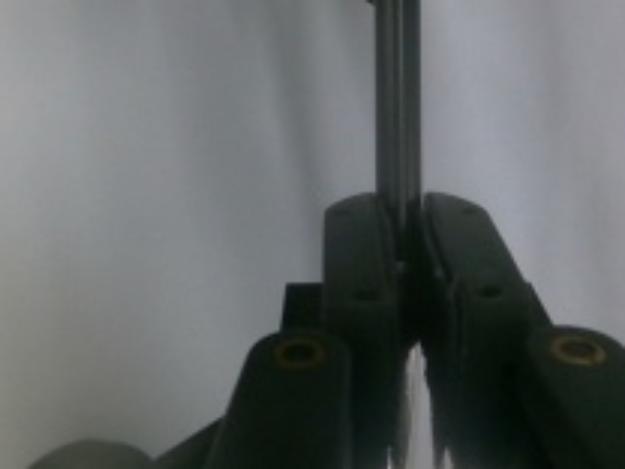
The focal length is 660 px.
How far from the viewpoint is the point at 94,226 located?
19.5cm

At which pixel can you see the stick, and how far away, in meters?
[395, 76], 0.090 meters

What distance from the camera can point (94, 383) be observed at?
0.192m

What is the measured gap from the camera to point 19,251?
19.6cm

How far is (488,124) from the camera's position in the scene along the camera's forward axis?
0.610 ft

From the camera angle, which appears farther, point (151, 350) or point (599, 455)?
point (151, 350)

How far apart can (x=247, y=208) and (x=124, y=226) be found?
37 millimetres

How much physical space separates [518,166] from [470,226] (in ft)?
0.346

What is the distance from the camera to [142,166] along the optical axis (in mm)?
195

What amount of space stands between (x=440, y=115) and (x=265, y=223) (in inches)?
2.35

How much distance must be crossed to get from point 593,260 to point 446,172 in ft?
0.158

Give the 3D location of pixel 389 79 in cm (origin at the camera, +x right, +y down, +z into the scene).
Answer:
(1.1, -2.2, 9.1)

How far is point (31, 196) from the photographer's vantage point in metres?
0.197

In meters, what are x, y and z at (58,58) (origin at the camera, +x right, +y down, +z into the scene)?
(-0.076, -0.053, 0.199)

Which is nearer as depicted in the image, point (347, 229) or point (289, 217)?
point (347, 229)

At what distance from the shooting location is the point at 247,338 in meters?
0.189

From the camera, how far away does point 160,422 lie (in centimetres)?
19.0

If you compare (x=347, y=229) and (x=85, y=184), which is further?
(x=85, y=184)
